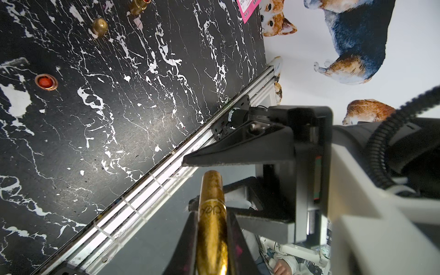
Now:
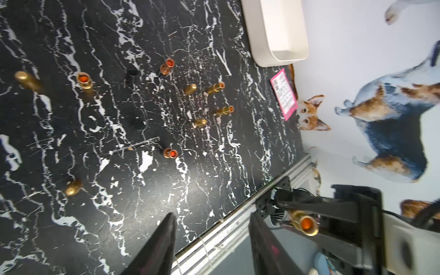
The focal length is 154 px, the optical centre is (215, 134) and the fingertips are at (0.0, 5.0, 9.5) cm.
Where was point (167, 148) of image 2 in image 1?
[41, 74]
